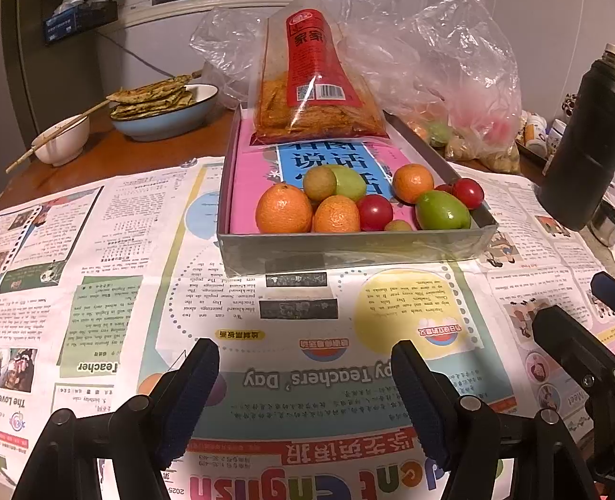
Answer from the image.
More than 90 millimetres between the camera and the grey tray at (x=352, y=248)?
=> yes
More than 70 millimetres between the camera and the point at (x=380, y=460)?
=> yes
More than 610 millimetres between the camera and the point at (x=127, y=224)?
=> no
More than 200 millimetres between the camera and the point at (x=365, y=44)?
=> yes
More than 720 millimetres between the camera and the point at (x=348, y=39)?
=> no
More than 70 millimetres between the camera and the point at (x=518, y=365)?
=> yes
